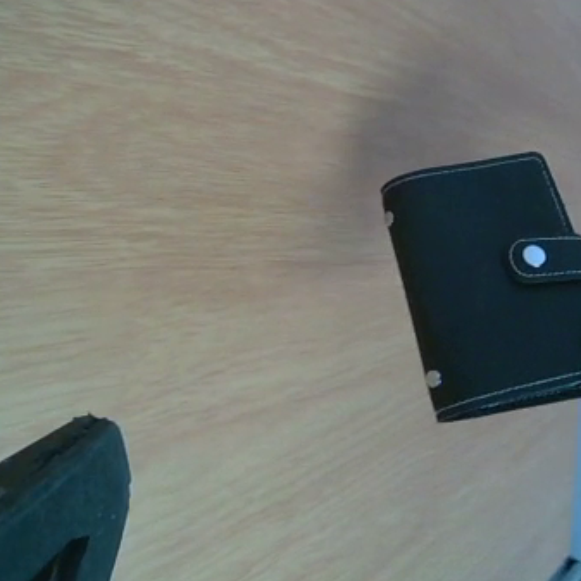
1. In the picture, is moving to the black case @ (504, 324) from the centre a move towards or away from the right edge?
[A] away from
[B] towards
[B]
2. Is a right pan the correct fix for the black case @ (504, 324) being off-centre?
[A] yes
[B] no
[A]
